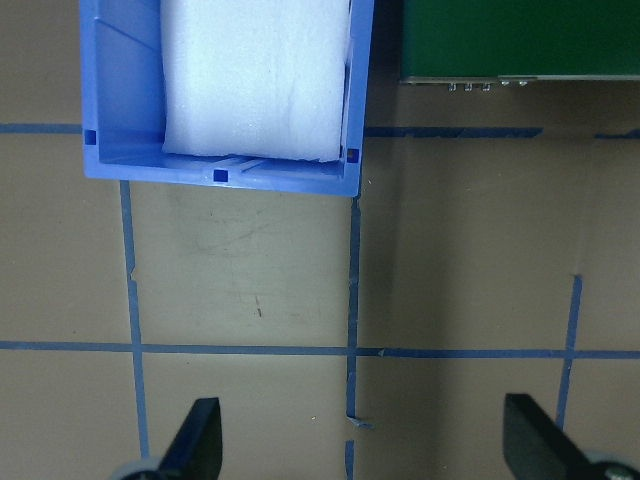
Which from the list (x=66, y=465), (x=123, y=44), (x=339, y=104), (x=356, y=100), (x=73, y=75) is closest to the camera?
(x=356, y=100)

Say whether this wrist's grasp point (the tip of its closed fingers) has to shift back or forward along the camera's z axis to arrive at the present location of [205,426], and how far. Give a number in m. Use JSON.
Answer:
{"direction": "back", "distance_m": 0.032}

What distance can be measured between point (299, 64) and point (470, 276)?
27.7 cm

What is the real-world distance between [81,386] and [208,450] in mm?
480

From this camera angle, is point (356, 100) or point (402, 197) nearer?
point (356, 100)

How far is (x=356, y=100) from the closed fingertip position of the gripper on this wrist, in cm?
22.7

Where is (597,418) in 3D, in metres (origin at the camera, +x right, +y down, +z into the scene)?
(0.315, 0.203, 0.530)

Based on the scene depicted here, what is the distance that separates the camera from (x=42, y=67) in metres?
0.457

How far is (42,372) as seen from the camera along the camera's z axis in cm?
52.8

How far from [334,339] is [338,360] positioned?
0.084 feet

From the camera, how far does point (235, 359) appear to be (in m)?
0.520

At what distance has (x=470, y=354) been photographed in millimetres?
514

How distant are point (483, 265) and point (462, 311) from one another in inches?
2.17

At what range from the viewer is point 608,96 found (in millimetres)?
454

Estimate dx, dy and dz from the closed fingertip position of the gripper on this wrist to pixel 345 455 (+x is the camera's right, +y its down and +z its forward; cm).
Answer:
(1.4, 19.4, 38.4)

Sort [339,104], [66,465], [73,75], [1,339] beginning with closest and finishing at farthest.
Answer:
[339,104]
[73,75]
[1,339]
[66,465]

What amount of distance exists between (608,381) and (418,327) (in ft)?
0.740

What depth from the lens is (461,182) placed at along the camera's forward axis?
0.474 meters

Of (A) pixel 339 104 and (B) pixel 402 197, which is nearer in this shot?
(A) pixel 339 104

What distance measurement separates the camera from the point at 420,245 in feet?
1.605

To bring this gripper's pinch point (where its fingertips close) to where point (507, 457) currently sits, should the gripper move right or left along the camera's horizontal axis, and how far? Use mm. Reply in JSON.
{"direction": "right", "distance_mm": 45}

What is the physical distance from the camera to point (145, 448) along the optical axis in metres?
0.547

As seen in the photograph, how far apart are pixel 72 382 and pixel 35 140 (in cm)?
27.1

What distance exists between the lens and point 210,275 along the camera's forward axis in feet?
1.640

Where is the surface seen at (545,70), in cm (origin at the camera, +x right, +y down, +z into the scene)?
(18.3, -14.1, 38.0)

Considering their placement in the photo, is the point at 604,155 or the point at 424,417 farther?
the point at 424,417

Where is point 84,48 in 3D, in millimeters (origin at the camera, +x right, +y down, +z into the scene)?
(-166, -135, 322)
